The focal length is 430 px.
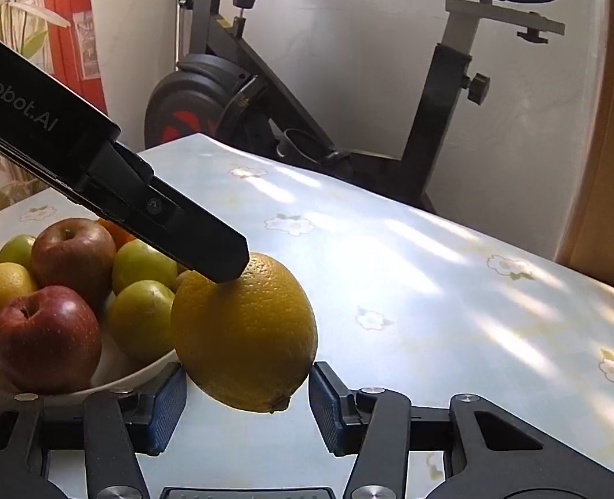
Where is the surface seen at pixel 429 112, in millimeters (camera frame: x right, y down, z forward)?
(223, -244, 722)

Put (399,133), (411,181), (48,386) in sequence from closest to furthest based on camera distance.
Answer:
(48,386)
(411,181)
(399,133)

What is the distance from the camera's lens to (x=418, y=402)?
22.6 cm

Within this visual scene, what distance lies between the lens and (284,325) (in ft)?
0.397

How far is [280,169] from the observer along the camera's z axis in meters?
0.514

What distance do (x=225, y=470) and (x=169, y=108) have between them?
106.0cm

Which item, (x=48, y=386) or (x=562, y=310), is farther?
(x=562, y=310)

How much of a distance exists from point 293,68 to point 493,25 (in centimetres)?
58.7

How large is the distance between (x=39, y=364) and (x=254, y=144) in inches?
33.53

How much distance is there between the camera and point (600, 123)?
315 mm

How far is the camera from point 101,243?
0.258 m

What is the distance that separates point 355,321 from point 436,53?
1.881 feet

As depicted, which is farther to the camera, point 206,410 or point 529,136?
point 529,136

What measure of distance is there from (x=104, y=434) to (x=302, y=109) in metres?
0.890

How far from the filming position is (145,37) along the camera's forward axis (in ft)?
3.798

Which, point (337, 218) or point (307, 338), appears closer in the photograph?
point (307, 338)

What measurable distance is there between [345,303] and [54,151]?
9.46 inches

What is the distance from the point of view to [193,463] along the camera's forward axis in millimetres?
190

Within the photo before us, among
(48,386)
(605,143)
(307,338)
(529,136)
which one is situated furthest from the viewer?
(529,136)

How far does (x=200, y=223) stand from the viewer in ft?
0.384

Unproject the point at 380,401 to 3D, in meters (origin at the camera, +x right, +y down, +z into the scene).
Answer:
(0.017, 0.034, 0.091)

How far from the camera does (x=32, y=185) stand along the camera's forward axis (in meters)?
0.717

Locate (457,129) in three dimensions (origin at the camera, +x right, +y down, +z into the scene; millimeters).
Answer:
(377, -296, 992)
